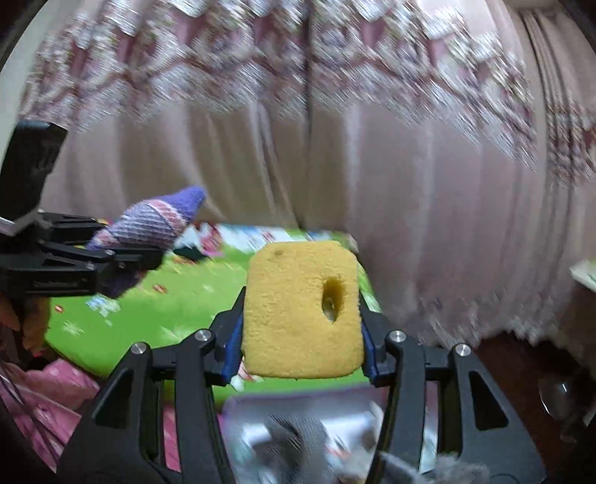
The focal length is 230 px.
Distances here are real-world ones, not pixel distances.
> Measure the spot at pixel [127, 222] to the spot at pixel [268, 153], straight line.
62 centimetres.
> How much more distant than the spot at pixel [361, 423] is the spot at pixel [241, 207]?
57 centimetres.
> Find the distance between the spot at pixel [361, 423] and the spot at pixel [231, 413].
17 centimetres.
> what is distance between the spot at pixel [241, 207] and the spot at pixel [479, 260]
96 centimetres.
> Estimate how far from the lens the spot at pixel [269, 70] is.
62 centimetres.
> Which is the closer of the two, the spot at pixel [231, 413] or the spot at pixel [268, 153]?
The spot at pixel [231, 413].
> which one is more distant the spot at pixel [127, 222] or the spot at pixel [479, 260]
The spot at pixel [479, 260].
